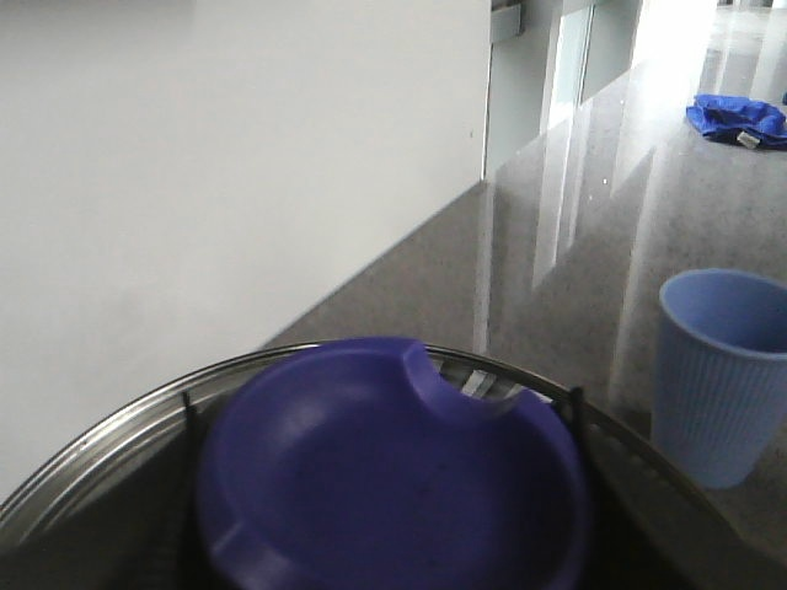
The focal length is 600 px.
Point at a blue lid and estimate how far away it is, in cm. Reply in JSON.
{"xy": [394, 479], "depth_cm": 10.3}
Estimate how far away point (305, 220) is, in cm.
48.5
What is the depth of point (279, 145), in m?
0.43
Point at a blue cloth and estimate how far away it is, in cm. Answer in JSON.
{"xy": [734, 121], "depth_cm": 89.5}
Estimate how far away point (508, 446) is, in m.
0.10
